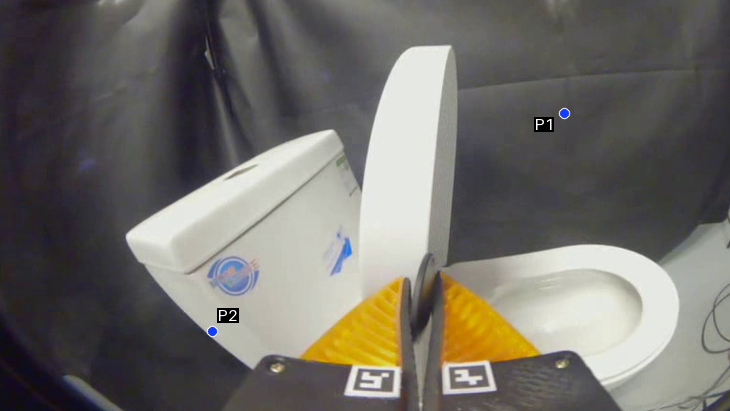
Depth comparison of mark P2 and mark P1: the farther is mark P1.
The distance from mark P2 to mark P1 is 28.9in.
